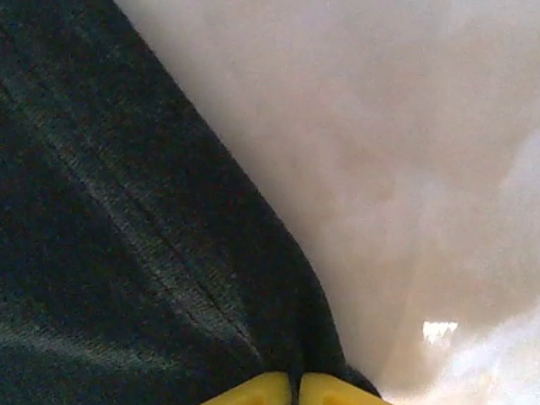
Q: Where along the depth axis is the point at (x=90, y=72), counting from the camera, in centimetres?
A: 8.2
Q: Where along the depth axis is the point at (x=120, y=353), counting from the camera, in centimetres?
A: 9.6
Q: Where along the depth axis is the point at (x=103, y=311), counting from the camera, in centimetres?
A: 9.4
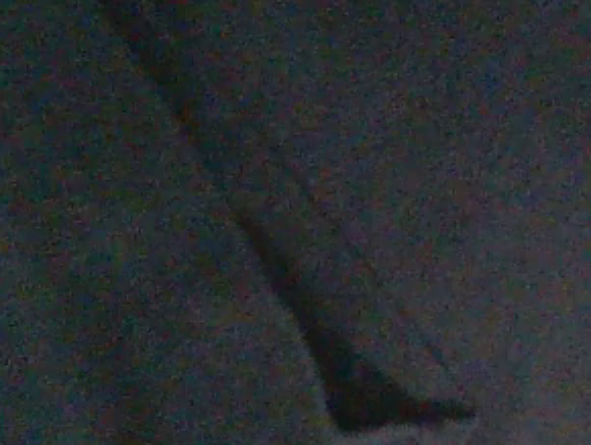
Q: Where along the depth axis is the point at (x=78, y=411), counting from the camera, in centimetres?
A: 15.4
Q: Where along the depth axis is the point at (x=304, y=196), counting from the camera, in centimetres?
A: 15.5
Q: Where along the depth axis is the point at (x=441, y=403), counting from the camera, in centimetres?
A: 16.5
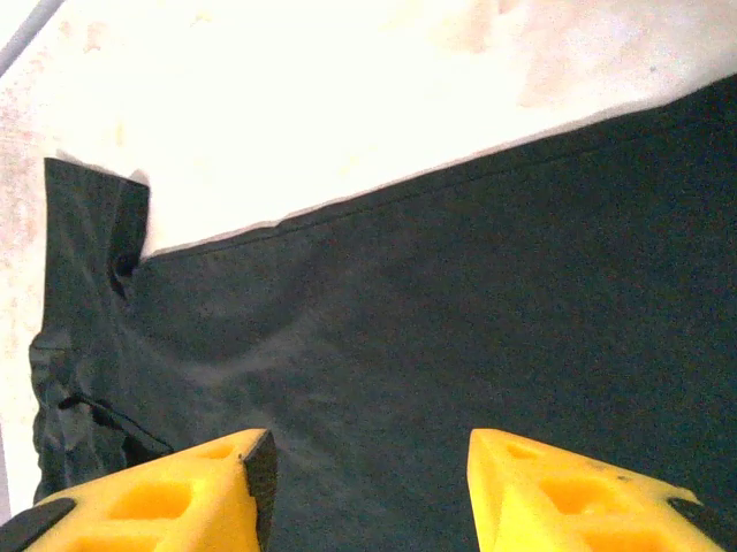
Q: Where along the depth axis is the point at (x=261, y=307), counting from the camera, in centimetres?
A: 29.5
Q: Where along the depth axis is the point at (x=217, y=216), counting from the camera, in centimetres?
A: 31.7
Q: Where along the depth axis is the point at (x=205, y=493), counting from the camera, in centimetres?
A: 6.6
